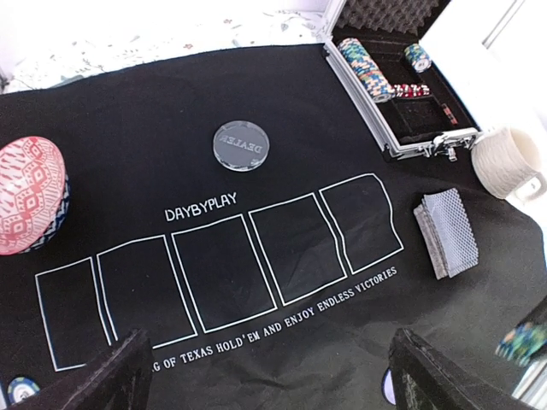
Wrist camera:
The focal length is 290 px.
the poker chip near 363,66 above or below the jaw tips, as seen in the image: Above.
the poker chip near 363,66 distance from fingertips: 14.5 inches.
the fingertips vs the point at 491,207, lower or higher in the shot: Lower.
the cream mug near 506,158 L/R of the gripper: Right.
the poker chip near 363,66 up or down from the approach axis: Up.
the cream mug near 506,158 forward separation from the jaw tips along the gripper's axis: 9.5 inches.
